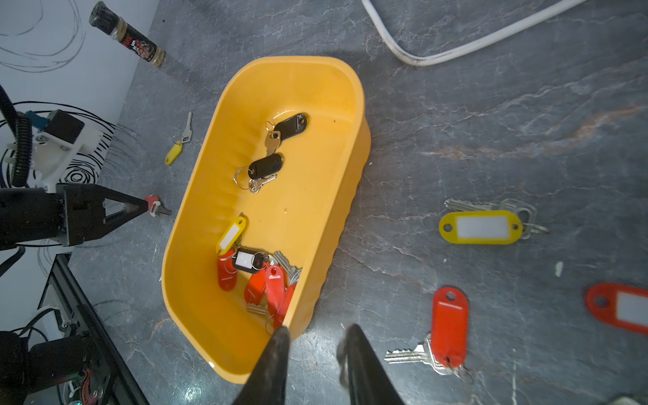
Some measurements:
Q1. Which half of the picture (right or left) would you mask so that the plain red tag seen at <449, 302> stays visible?
A1. left

Q2. With x increasing to the right across the image, is the x-coordinate of the yellow tag seen at <176, 149> greater than that of the yellow-tagged key seen at <480, 226>?
A2. no

Q3. If the yellow tag seen at <176, 149> and the yellow-tagged key seen at <480, 226> swapped places, would the yellow tag seen at <176, 149> end up closer to the camera than it is now?
A3. yes

Q4. If a cover slid in from the right edge of the image, would the yellow tag seen at <176, 149> be hidden after or before the plain red tag seen at <449, 302>?
A4. after

Q5. Would `dist(the yellow tag seen at <176, 149>) < dist(the plain red tag seen at <449, 302>)` evaluate to true, with dist measured from the camera?
A5. no

Q6. In a top-to-bottom list of what's in the photo, would the yellow tag seen at <176, 149> be placed after the yellow-tagged key seen at <480, 226>?
A6. no

